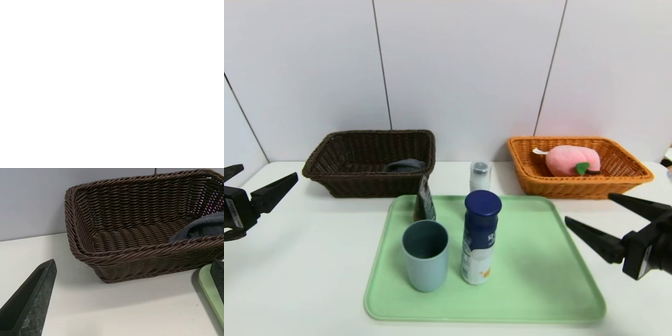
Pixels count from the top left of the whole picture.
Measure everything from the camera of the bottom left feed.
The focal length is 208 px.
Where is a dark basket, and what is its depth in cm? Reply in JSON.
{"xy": [136, 259], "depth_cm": 27.4}
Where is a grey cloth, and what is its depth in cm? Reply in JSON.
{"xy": [210, 224], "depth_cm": 32.0}
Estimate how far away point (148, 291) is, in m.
0.35
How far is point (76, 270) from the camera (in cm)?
38.4
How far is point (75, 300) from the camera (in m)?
0.34
